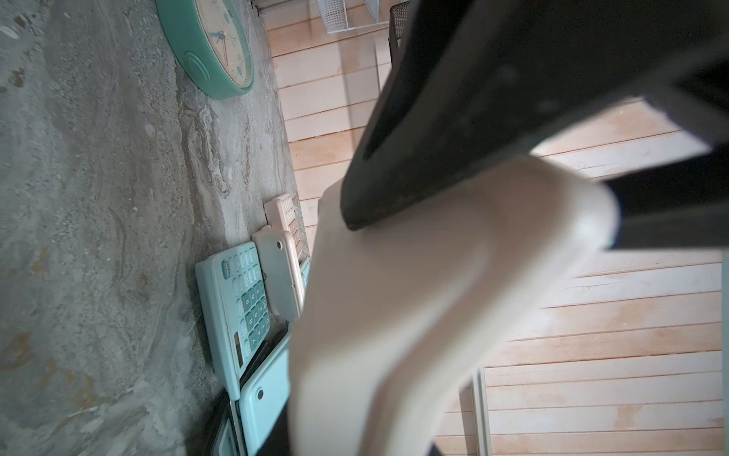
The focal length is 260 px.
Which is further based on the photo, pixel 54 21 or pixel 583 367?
pixel 583 367

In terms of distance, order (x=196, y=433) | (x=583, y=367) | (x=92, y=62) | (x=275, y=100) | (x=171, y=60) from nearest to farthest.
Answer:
(x=92, y=62) < (x=196, y=433) < (x=171, y=60) < (x=275, y=100) < (x=583, y=367)

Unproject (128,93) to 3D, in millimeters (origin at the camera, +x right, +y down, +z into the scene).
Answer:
(-179, -100, 207)

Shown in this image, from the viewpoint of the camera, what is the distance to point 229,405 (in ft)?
0.819

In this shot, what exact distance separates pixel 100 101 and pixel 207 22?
0.148 m

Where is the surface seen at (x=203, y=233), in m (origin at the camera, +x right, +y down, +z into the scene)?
(-0.154, 0.008, 0.269)

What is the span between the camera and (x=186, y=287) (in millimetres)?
235

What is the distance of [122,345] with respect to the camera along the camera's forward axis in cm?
17.3

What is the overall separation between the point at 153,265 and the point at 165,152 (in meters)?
0.098

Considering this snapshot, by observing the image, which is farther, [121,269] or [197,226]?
[197,226]

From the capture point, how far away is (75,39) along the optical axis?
0.173m

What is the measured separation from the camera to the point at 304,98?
2.068 feet

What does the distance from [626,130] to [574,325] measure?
1.380ft

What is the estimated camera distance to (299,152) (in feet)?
2.120

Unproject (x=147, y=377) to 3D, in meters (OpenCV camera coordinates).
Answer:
(-0.148, 0.105, 0.187)

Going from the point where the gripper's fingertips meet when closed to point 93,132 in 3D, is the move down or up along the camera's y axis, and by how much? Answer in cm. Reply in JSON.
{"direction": "up", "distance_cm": 11.0}

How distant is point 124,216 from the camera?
18.8 cm

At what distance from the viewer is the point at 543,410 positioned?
0.645 meters

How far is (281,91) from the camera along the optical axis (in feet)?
2.068

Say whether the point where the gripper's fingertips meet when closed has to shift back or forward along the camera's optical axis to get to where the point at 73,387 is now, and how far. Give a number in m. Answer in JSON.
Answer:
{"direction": "forward", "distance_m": 0.049}

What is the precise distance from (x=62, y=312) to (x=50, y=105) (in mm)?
115

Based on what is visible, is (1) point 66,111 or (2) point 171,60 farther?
(2) point 171,60

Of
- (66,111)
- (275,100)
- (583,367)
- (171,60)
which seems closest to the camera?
(66,111)

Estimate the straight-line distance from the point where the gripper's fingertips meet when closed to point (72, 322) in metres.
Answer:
0.171

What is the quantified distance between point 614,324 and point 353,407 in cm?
84.5

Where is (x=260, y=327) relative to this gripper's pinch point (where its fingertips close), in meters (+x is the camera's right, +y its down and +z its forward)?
(-0.108, 0.065, 0.212)

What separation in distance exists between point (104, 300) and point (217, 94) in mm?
240
